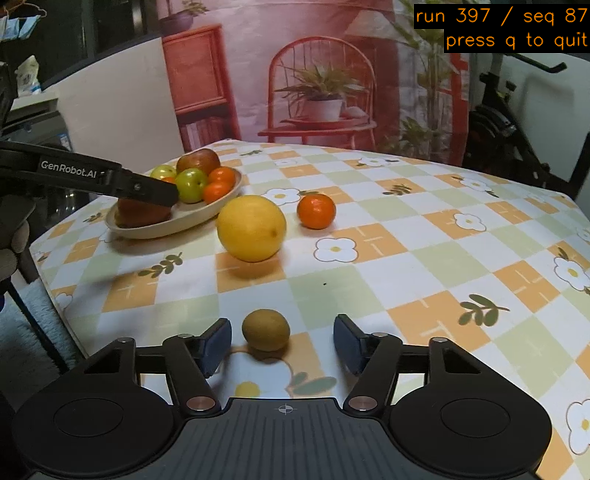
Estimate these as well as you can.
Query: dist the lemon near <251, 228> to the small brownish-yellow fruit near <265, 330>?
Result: ~9.4 cm
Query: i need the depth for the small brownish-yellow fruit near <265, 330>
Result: ~13.6 cm
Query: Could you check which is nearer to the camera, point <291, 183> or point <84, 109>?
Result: point <291, 183>
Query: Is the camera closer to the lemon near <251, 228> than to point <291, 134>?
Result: yes
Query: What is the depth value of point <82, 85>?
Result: ~85.5 cm
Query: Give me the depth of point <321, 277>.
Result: ~21.1 cm
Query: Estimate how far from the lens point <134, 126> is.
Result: ~104.9 cm
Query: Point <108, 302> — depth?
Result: ~21.2 cm
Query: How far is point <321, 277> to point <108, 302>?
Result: ~19.0 cm
